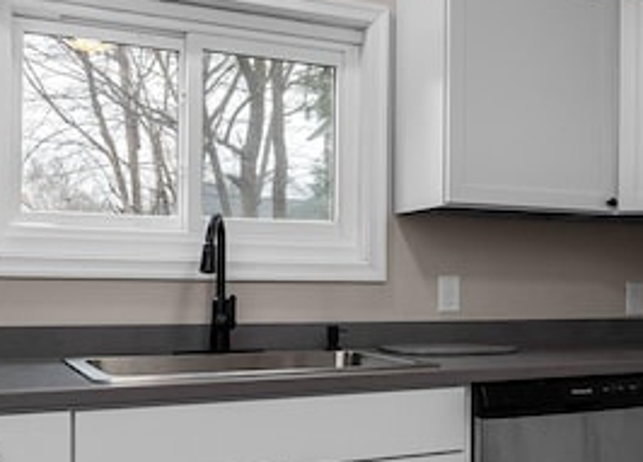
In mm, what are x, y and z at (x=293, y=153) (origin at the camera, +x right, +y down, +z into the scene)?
(-78, -237, 2838)

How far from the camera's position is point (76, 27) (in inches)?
103

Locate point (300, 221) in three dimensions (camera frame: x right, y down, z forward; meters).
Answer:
(-0.06, -0.03, 2.81)

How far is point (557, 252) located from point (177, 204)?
4.32ft

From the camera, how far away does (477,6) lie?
8.67 feet

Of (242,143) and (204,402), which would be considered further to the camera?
(242,143)

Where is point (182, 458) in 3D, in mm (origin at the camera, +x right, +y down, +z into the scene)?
(-290, 485, 1914)

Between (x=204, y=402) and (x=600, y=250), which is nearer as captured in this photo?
(x=204, y=402)

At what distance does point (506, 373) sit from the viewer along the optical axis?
7.13 ft

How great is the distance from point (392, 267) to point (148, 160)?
805mm

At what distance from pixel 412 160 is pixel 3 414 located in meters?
1.43

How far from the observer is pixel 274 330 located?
266 centimetres

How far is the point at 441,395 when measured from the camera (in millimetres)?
2146

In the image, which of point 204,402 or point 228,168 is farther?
point 228,168

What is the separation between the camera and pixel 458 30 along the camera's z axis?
261cm

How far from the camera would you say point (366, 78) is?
285 cm

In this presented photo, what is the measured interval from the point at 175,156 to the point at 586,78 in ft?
4.21

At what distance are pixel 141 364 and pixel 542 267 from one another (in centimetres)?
141

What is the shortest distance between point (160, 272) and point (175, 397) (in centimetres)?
72

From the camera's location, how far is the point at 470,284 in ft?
9.68

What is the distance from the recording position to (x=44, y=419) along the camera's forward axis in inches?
72.0
